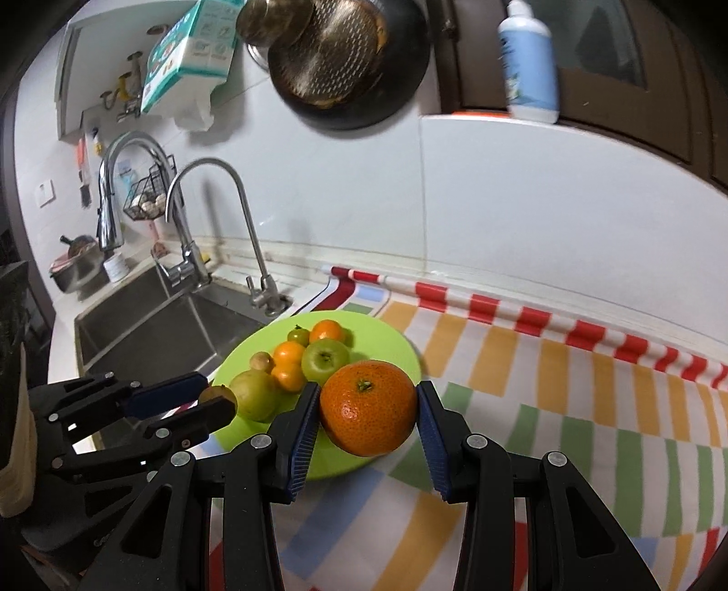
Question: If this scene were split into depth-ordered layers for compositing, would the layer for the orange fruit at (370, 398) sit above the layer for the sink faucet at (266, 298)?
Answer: yes

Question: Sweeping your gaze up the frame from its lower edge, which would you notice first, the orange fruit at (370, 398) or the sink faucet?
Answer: the orange fruit

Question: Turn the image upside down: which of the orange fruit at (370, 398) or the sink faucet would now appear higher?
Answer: the orange fruit

